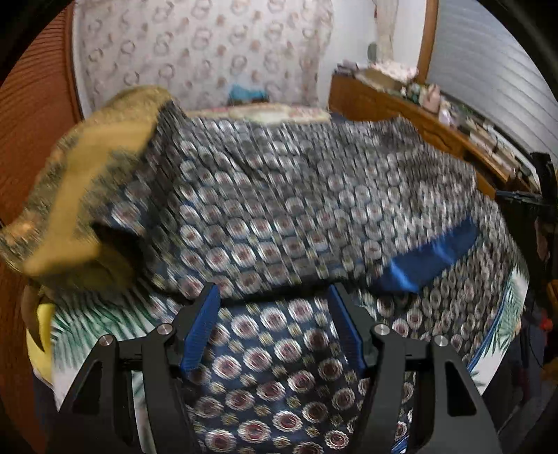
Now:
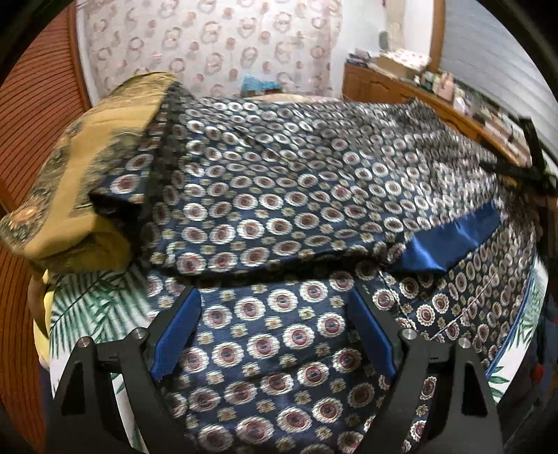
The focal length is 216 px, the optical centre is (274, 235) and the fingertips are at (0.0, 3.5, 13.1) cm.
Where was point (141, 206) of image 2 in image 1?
[143, 236]
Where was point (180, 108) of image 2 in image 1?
[173, 128]
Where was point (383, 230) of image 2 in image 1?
[362, 254]
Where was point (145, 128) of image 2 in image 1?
[141, 150]
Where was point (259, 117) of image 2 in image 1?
[250, 139]
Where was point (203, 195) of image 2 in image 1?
[198, 219]
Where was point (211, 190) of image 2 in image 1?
[205, 214]
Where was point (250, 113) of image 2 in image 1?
[241, 135]
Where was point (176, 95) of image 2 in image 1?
[169, 114]
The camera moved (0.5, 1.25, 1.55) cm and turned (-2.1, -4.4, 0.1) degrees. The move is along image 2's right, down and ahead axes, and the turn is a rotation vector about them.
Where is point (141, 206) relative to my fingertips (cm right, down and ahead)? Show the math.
In image 1: (143, 236)
Lens distortion: large, but it has little effect on this depth
Corrected for the turn = (143, 236) rotated by (2.1, 4.4, -0.1) degrees = (165, 228)
Disparity in x = 165 - 141 = 24 px
Pixels from centre = 165 - 274 = -109 px
Depth = (focal length · move right - pixels from centre · move ahead) / disparity = (216 · 0.5 - (-109) · 1.55) / 24 = (108 - (-168.95)) / 24 = 276.95 / 24 = 11.5 cm
Right of the camera ≈ -8.2 cm
Down from the camera ≈ -1.8 cm
Offset = (right, down, depth) - fingertips = (-8.2, -1.8, 11.5) - (0.0, 3.5, 13.1) = (-8.2, -5.3, -1.6) cm
Between the fingers? no
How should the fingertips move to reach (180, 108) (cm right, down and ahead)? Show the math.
In image 1: (173, 128)
Lens distortion: too large to triangulate
Estimated depth ≈ 18.9 cm
Right of the camera ≈ -10.2 cm
Down from the camera ≈ -13.8 cm
Offset = (right, down, depth) - fingertips = (-10.2, -13.8, 18.9) - (0.0, 3.5, 13.1) = (-10.2, -17.3, 5.8) cm
Between the fingers? no
